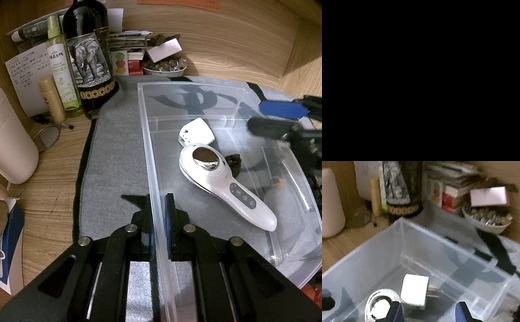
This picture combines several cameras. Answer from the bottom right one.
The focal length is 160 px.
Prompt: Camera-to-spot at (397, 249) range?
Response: 23.6 centimetres.

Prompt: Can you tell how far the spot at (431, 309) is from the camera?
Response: 19.6 centimetres.

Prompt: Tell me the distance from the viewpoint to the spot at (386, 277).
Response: 23.5 centimetres.

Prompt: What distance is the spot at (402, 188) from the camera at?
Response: 27.0 centimetres.

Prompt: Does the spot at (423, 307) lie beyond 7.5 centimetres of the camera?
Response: Yes.

